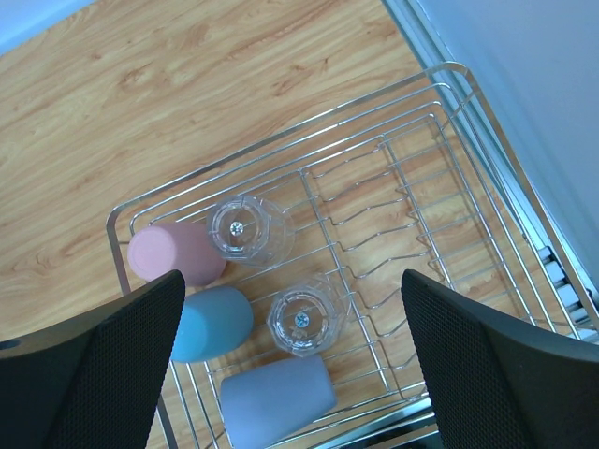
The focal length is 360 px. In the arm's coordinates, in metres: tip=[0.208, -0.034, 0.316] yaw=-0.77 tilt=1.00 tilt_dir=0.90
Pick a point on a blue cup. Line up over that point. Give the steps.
Blue cup: pixel (217, 317)
Going straight down, the gripper lands at: (334, 270)
Error right in the image ≈ -0.107 m
Error up in the image ≈ -0.044 m
Image right, in the arm's axes = (cos(yaw), sin(yaw)) = (cos(-0.77), sin(-0.77)) = (0.718, -0.696)
Image up, in the arm's axes = (-sin(yaw), cos(yaw)) = (0.696, 0.718)
Move = error right × image right + error up × image up = -0.107 × (0.718, -0.696) + (-0.044) × (0.696, 0.718) = (-0.107, 0.043) m
New position = tip + move = (0.208, -0.034) + (-0.107, 0.043) = (0.101, 0.009) m
Length of the move = √((-0.107)² + 0.043²) = 0.115 m
Lined up already (within 0.02 m)? 0.115 ≥ 0.02, so no
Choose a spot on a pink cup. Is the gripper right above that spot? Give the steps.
Pink cup: pixel (167, 247)
Going straight down, the gripper lands at: (334, 270)
Error right in the image ≈ -0.150 m
Error up in the image ≈ 0.022 m
Image right, in the arm's axes = (cos(yaw), sin(yaw)) = (cos(-0.77), sin(-0.77)) = (0.718, -0.696)
Image up, in the arm's axes = (-sin(yaw), cos(yaw)) = (0.696, 0.718)
Move = error right × image right + error up × image up = -0.150 × (0.718, -0.696) + 0.022 × (0.696, 0.718) = (-0.092, 0.120) m
New position = tip + move = (0.208, -0.034) + (-0.092, 0.120) = (0.116, 0.086) m
Length of the move = √((-0.092)² + 0.120²) = 0.151 m
Lined up (within 0.02 m)? 0.151 ≥ 0.02, so no
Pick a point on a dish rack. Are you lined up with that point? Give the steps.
Dish rack: pixel (381, 181)
Going straight down, the gripper lands at: (334, 270)
Error right in the image ≈ 0.060 m
Error up in the image ≈ 0.110 m
Image right, in the arm's axes = (cos(yaw), sin(yaw)) = (cos(-0.77), sin(-0.77)) = (0.718, -0.696)
Image up, in the arm's axes = (-sin(yaw), cos(yaw)) = (0.696, 0.718)
Move = error right × image right + error up × image up = 0.060 × (0.718, -0.696) + 0.110 × (0.696, 0.718) = (0.120, 0.037) m
New position = tip + move = (0.208, -0.034) + (0.120, 0.037) = (0.328, 0.003) m
Length of the move = √(0.120² + 0.037²) = 0.126 m
Lined up (within 0.02 m)? 0.126 ≥ 0.02, so no
